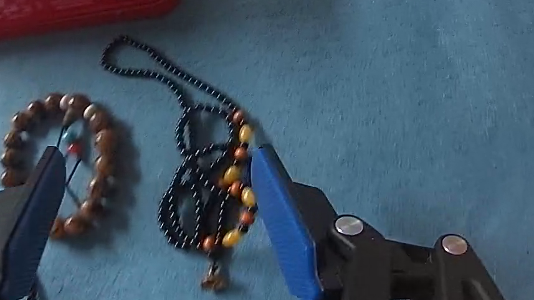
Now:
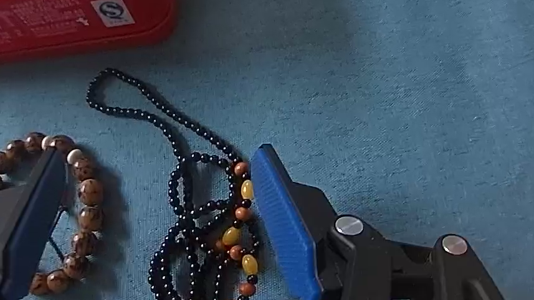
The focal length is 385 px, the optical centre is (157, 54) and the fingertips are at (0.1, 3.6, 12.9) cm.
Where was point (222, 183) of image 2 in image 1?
[222, 129]
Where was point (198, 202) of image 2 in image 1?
[202, 145]
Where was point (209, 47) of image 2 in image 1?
[210, 16]
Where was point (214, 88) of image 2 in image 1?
[215, 50]
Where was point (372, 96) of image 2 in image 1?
[354, 56]
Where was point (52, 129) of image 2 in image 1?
[69, 90]
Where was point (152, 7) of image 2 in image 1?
out of view
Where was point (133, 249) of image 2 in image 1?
[144, 191]
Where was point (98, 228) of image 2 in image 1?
[112, 174]
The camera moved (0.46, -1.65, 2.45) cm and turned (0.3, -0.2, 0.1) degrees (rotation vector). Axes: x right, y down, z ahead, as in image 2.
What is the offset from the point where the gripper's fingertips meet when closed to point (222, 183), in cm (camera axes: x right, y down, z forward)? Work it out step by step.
In image 1: (222, 129)
Lens distortion: too large to triangulate
Estimated depth ≈ 14.8 cm
Right of the camera ≈ 2.6 cm
Down from the camera ≈ 5.2 cm
Offset = (right, down, depth) − fingertips = (2.6, 5.2, 14.8) − (0.1, 3.6, 12.9) = (2.5, 1.6, 1.9) cm
Between the fingers? no
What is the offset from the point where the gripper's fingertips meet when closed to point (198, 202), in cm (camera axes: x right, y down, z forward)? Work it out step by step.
In image 1: (202, 145)
Lens distortion: too large to triangulate
Estimated depth ≈ 14.7 cm
Right of the camera ≈ 1.7 cm
Down from the camera ≈ 6.0 cm
Offset = (right, down, depth) − fingertips = (1.7, 6.0, 14.7) − (0.1, 3.6, 12.9) = (1.6, 2.4, 1.8) cm
Between the fingers? no
